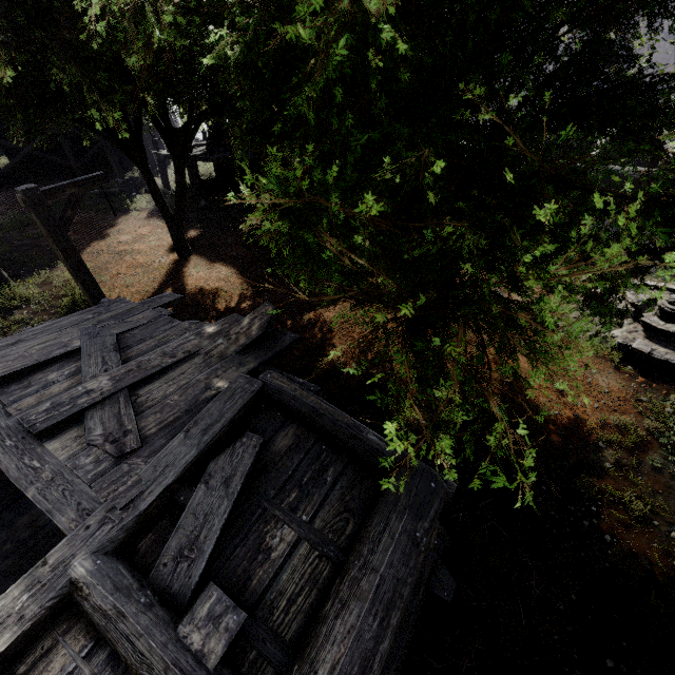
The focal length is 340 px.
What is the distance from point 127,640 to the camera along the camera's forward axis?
2.40m

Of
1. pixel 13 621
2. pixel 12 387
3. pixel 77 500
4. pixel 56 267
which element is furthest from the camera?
pixel 56 267

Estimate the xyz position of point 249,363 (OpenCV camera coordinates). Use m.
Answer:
(-1.27, 0.37, 4.86)

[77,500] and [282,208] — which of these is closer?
[282,208]

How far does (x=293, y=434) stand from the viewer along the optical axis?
12.4ft

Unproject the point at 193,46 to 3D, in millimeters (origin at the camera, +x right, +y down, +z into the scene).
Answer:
(-3579, -7224, 8391)

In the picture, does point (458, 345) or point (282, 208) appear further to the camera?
point (282, 208)

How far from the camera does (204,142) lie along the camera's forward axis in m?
19.7

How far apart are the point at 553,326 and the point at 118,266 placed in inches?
621

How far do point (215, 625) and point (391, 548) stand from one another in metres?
1.42

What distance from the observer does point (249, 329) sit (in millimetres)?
5266

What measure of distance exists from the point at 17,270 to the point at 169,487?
52.0 feet

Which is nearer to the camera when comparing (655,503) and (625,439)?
(655,503)

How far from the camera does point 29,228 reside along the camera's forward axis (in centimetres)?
1645

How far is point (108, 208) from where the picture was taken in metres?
18.4

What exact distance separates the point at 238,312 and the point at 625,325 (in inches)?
471

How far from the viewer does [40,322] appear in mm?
10820

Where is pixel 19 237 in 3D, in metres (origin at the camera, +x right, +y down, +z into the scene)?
(-14.74, -4.62, 15.64)

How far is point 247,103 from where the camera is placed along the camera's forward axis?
6383 mm

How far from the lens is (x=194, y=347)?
17.0 ft

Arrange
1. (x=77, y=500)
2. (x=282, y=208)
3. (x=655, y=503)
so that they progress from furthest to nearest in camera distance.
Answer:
(x=655, y=503) > (x=77, y=500) > (x=282, y=208)

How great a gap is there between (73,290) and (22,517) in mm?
7644

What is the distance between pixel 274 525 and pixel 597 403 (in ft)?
27.7
